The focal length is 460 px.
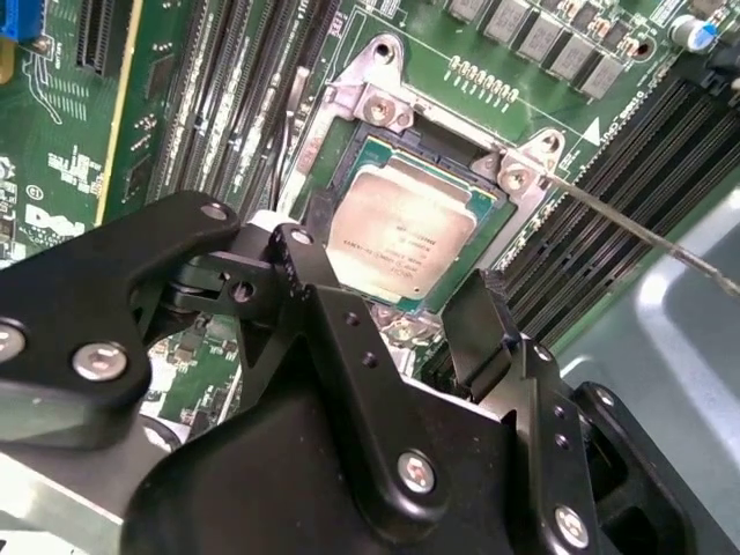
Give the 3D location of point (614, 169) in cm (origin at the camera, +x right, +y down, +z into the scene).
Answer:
(7.5, -3.2, 13.8)

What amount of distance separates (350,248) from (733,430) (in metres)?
0.120

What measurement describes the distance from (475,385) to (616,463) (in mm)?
37

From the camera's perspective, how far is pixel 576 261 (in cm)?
16.0

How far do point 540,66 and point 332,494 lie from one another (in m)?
0.116

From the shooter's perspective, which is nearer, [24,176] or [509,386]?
[509,386]

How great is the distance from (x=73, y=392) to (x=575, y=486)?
7.7 cm

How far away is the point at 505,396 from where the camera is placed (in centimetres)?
10.6

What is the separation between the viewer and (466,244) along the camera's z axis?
0.156 metres

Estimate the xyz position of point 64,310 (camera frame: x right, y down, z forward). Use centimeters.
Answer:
(-4.3, 0.5, 6.3)

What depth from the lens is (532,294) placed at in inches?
6.64

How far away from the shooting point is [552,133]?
0.439ft

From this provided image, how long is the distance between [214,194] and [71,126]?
1.76 inches

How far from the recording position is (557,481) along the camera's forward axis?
0.247 ft

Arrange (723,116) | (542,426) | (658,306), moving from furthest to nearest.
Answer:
(658,306)
(723,116)
(542,426)

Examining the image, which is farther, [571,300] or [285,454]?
[571,300]

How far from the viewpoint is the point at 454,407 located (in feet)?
0.294

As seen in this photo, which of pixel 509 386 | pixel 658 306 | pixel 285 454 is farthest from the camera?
pixel 658 306

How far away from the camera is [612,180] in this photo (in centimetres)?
14.4

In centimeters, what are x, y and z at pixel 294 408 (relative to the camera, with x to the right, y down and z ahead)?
(-1.2, 2.1, 7.1)

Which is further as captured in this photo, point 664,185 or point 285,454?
point 664,185

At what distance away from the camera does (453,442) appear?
0.081m

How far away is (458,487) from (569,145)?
0.107m
